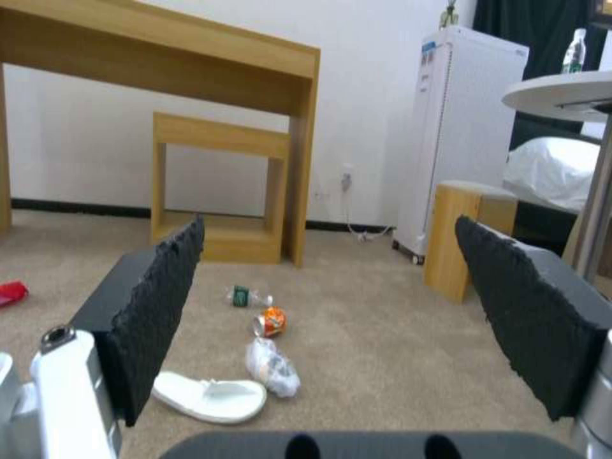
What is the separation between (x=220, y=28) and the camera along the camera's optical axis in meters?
1.272

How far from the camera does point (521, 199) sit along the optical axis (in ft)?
7.721

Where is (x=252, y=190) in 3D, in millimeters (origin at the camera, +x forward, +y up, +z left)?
(2035, 188, 366)

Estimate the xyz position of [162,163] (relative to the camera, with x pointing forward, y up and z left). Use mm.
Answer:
(1470, 233, 698)

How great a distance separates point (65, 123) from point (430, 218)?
2.100 metres

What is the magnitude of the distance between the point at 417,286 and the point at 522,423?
0.768 metres

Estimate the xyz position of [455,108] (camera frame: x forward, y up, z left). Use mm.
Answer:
(1734, 507, -833)

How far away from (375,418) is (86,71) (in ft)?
5.449

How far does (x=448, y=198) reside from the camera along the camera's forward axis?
4.924 ft

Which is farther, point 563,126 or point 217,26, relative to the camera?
point 563,126

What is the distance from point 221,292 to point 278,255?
390 mm

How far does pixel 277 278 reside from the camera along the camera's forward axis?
4.511 ft

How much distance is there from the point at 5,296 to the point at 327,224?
170.1cm

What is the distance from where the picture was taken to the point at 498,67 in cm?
175.3

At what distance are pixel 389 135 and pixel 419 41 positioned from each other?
552 mm

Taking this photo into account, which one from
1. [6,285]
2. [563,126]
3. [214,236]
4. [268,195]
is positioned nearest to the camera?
[6,285]

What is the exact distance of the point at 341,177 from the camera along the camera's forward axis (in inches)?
87.72

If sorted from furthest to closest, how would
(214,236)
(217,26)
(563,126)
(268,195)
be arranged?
(563,126) → (268,195) → (214,236) → (217,26)

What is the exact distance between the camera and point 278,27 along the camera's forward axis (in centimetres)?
195.1

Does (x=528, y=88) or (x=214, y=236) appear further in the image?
(x=214, y=236)

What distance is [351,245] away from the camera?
2025 millimetres

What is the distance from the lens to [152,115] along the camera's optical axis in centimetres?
180.6
